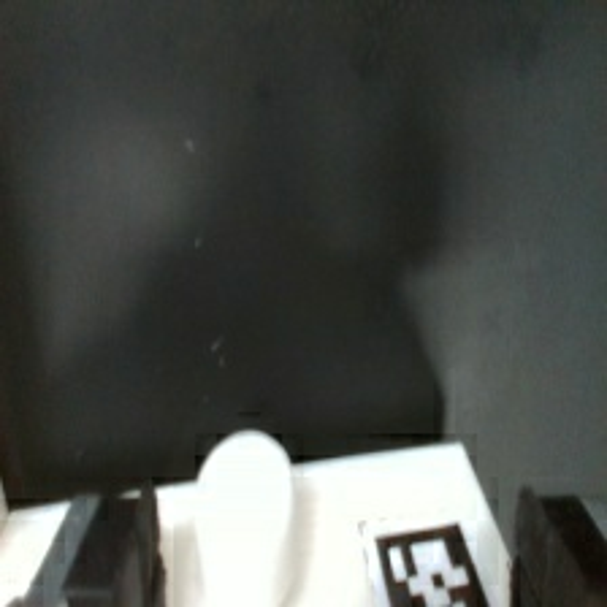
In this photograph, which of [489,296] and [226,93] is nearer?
[226,93]

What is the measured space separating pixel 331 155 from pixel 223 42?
0.087ft

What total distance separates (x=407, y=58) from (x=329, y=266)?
3.1 cm

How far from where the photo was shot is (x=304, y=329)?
105mm

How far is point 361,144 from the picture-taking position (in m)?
0.096

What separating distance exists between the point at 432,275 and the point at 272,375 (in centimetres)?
4.2

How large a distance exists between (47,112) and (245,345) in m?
0.049

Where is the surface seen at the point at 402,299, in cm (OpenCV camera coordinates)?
(2.4, 0.0, 10.6)

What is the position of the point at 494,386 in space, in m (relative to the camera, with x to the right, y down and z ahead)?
(0.051, 0.013, 0.116)

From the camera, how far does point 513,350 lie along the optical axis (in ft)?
0.376

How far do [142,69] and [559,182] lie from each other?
0.318 ft

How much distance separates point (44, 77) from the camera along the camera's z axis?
8.4 cm

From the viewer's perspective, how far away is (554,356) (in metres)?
0.117

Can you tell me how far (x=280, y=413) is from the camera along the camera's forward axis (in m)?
0.109

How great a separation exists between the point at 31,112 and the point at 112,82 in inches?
0.64

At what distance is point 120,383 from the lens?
10.1 centimetres

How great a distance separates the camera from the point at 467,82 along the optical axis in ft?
0.314

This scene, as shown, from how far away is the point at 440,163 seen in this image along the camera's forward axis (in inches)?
3.91

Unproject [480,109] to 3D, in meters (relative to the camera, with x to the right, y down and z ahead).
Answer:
(0.039, -0.024, 0.098)
